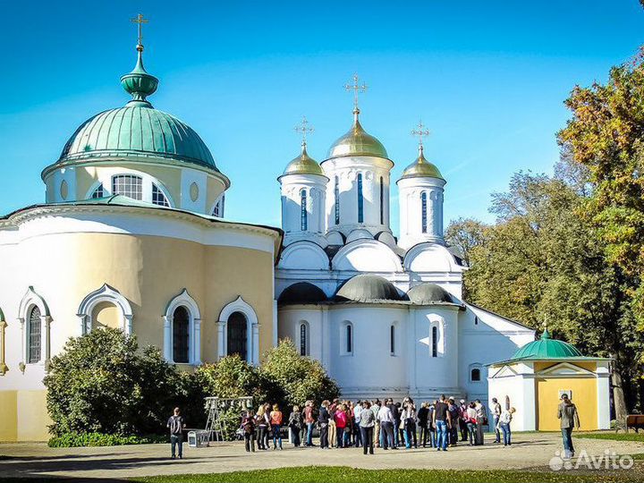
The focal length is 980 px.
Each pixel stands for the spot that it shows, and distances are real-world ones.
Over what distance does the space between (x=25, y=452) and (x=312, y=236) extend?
2498cm

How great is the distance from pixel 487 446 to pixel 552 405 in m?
8.00

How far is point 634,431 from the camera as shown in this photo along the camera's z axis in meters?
30.9

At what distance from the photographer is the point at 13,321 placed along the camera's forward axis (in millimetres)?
34062

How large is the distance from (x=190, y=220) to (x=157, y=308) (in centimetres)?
352

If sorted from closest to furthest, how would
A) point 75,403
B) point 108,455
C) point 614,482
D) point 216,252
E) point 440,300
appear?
point 614,482 < point 108,455 < point 75,403 < point 216,252 < point 440,300

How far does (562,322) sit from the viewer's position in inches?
1604

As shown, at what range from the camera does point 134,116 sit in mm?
38625

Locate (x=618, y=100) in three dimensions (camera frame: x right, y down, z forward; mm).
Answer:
(7257, -3448, 24016)

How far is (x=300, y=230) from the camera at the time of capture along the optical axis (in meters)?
49.4

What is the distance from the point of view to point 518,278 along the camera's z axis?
48.1 m

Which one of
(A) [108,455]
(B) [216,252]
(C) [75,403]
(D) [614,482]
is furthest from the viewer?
(B) [216,252]

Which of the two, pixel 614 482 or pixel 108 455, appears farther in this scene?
pixel 108 455

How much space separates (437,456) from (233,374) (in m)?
10.9

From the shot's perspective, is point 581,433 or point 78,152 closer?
point 581,433

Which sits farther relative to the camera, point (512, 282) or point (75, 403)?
point (512, 282)

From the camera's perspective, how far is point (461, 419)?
90.4ft

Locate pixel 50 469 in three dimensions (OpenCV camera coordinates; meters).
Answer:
(-5.51, 4.62, 19.92)

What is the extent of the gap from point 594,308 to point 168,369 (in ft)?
59.7

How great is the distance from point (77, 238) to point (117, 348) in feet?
15.8

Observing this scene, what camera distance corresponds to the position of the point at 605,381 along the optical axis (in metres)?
33.3

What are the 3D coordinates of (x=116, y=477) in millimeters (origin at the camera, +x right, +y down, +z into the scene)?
(-3726, 4278, 17812)

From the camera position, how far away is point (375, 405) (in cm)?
2834
